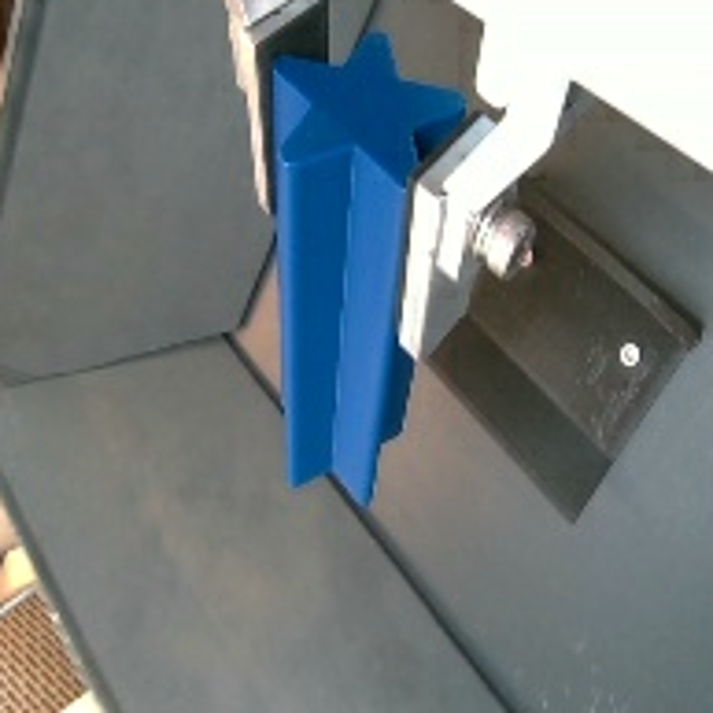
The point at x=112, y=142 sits 0.433 m from the camera.
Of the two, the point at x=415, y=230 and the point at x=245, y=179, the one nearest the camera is the point at x=415, y=230.
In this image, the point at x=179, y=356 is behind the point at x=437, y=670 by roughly 0.101 m.
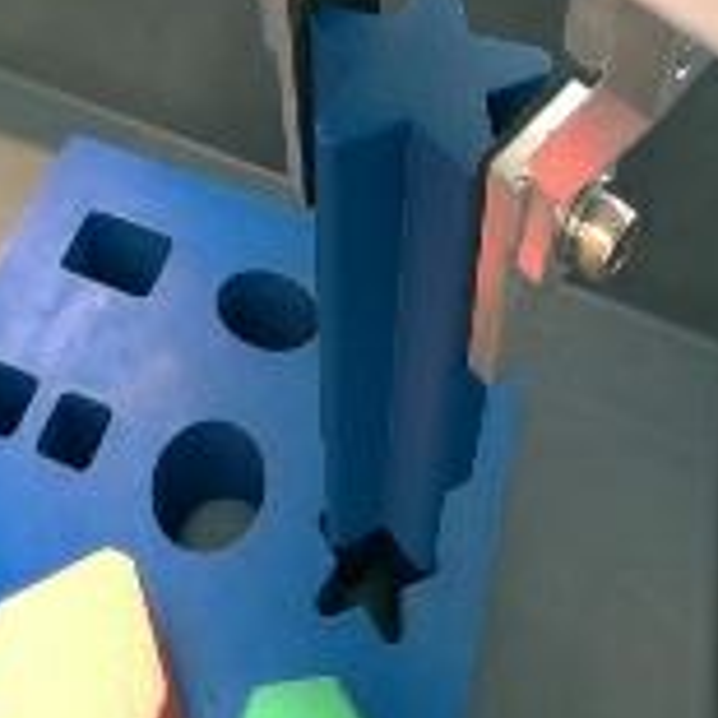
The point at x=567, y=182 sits 0.101 m from the camera.
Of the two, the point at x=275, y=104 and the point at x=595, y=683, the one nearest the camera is the point at x=595, y=683.
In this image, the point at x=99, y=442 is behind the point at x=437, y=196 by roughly 0.188 m.
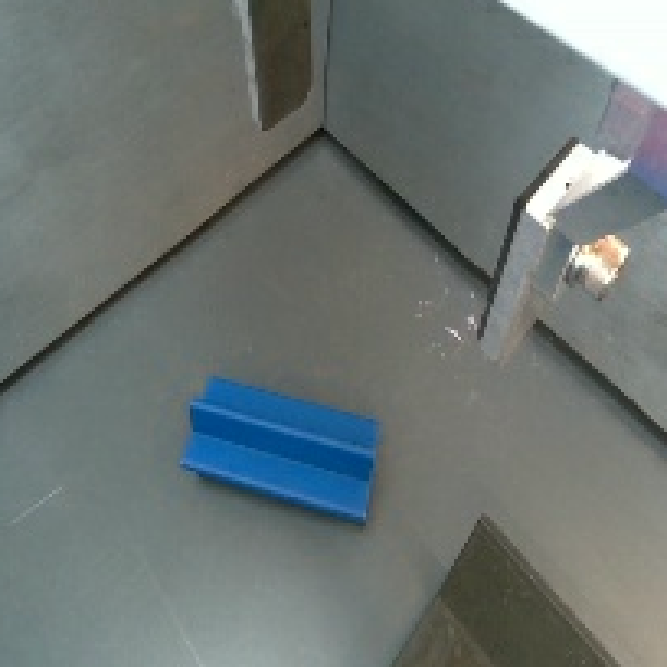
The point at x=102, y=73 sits 0.337 m from the camera.
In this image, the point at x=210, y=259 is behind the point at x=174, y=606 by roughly 0.104 m.
